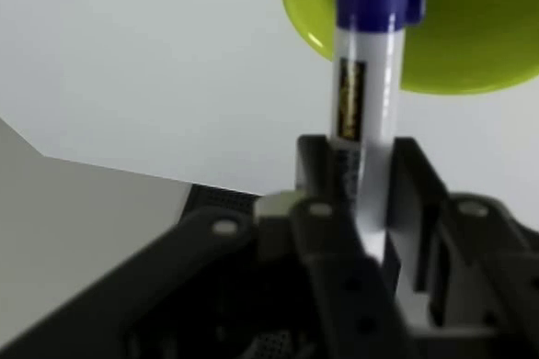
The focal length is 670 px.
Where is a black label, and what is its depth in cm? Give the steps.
Position in the image: (349, 123)
Endpoints: (347, 140), (352, 60)
Size in pixels = √((352 - 347)² + (140 - 60)²) = 80 px
True size ≈ 1.9 cm
Distance = focal length × true size / size in pixels = 670 × 1.9 / 80 = 15.9 cm
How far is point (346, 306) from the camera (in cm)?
9.3
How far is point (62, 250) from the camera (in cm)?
101.7
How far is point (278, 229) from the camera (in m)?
0.13
